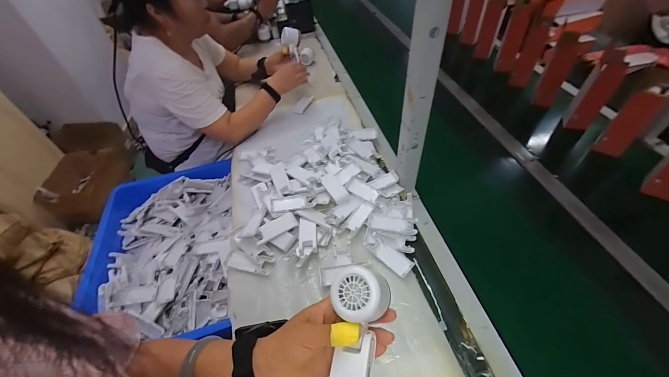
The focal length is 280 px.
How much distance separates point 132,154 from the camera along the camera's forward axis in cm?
168.8

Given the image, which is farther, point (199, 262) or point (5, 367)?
point (199, 262)

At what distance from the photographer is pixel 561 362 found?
639 mm

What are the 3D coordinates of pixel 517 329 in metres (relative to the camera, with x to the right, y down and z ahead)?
(0.447, 0.345, 0.693)

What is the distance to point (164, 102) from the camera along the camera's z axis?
0.85 m

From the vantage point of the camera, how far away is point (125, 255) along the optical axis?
0.77m

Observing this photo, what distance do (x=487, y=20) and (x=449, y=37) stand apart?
0.22 m

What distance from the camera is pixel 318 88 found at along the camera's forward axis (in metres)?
1.03

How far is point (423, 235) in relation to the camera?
0.61 metres

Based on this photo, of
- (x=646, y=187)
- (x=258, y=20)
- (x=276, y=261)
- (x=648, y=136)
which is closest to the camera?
(x=276, y=261)

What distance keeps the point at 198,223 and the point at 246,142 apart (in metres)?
0.28

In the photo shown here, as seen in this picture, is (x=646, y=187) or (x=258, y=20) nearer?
(x=646, y=187)

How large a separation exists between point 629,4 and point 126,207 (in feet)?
6.34

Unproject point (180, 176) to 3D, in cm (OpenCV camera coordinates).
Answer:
(-47.8, -3.7, 88.0)

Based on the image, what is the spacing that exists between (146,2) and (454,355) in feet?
3.49

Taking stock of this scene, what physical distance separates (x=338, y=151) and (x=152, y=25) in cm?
63.2

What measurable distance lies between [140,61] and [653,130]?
56.65 inches

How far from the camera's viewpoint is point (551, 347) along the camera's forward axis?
2.153ft

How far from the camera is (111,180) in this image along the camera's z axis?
1650mm

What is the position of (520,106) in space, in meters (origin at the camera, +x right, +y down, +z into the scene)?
(0.643, -0.283, 0.978)

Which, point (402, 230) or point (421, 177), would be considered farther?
point (421, 177)

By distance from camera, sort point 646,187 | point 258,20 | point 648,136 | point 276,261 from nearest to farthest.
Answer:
point 276,261 < point 646,187 < point 648,136 < point 258,20

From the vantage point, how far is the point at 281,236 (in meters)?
0.62
